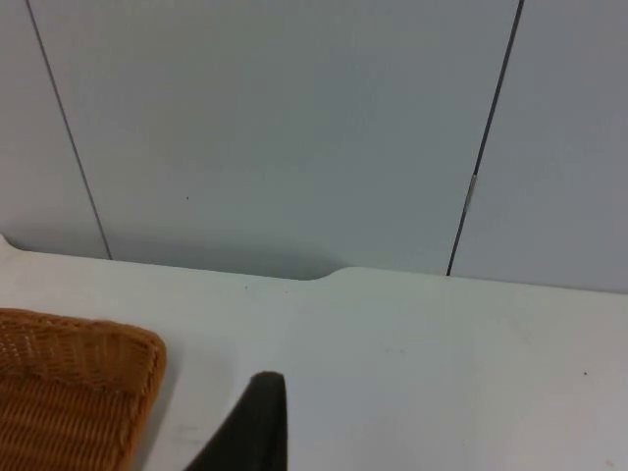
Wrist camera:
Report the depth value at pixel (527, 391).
58 centimeters
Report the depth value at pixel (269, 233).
67 centimeters
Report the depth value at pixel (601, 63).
48 centimeters
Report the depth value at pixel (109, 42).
52 centimeters
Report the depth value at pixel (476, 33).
47 centimeters
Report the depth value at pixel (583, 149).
54 centimeters
